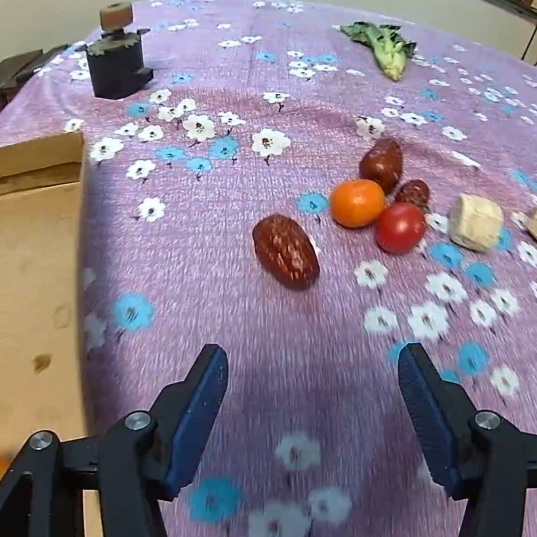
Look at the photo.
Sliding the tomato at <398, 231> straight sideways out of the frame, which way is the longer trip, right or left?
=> left
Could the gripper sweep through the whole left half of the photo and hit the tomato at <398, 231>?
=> no
